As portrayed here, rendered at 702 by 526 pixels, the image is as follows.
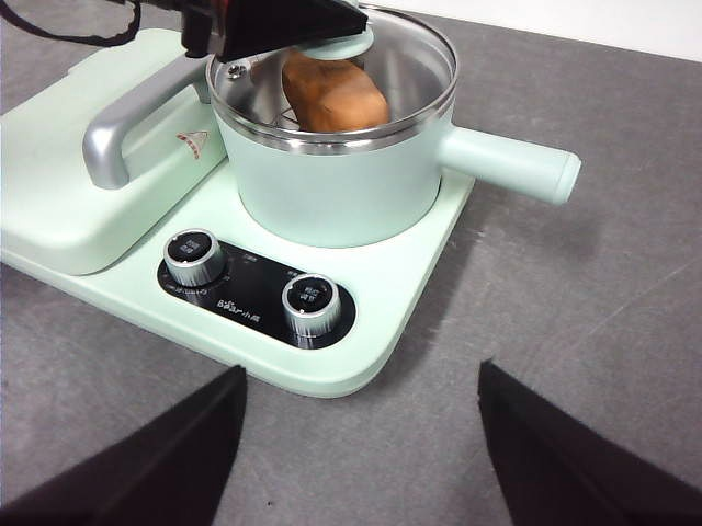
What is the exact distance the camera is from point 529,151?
0.294 m

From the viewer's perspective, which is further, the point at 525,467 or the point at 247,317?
the point at 247,317

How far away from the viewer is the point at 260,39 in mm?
277

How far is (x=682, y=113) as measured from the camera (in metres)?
0.525

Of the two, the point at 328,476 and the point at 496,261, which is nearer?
the point at 328,476

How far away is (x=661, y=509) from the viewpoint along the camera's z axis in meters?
0.065

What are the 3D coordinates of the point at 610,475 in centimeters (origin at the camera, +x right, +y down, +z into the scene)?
(3.7, 3.2, 7.3)

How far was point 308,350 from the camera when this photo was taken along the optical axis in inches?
11.18

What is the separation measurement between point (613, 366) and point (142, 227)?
33.2cm

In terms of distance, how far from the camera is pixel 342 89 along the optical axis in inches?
12.35

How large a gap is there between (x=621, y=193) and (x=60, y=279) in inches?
17.88

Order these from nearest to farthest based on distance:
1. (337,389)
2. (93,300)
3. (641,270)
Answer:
(337,389), (93,300), (641,270)

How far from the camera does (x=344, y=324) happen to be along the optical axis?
0.294 meters

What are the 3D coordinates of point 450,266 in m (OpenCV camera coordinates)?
(0.072, 0.004, 0.395)

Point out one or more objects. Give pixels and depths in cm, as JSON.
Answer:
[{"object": "steamer", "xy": [329, 182], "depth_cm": 29.1}, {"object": "orange-brown potato", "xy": [335, 99], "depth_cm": 31.1}]

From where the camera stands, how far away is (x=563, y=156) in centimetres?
28.8

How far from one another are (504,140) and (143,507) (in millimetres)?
280

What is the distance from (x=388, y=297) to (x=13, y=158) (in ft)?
0.925
